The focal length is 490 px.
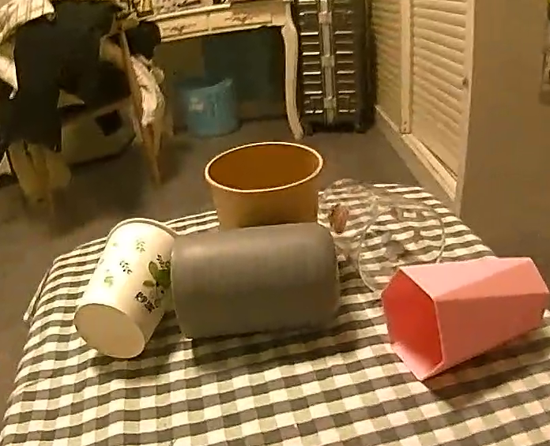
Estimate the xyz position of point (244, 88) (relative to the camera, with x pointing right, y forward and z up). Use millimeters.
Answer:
(-172, 2623, 755)

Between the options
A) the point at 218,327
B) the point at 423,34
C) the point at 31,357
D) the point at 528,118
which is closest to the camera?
the point at 218,327

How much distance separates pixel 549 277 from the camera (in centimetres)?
119.7

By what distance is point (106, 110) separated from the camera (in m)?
1.83

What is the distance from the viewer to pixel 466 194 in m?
1.30

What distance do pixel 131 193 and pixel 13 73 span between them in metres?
0.75

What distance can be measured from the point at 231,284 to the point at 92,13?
4.965ft

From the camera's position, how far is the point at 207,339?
1.074ft

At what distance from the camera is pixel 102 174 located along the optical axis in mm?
2285

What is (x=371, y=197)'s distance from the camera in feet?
1.62

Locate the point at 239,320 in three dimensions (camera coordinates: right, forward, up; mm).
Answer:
(-22, 303, -61)

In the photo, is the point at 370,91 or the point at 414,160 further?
the point at 370,91

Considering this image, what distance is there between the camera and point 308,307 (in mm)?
301

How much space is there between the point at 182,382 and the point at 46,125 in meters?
1.52

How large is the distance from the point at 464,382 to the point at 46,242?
5.756 ft

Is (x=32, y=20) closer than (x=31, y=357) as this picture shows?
No

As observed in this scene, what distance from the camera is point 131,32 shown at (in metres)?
1.76

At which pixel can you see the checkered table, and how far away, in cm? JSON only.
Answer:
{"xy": [300, 414], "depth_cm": 25.9}
